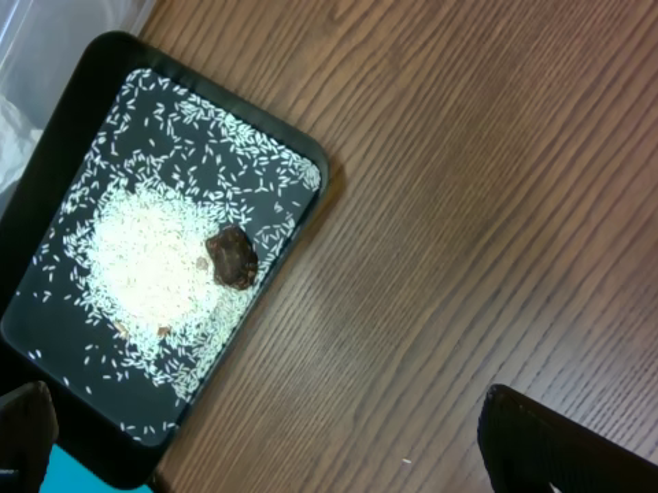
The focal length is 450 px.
How big is the gap between the gripper tips and the black tray located at 23,336? Round it.
Answer:
33 cm in a straight line.
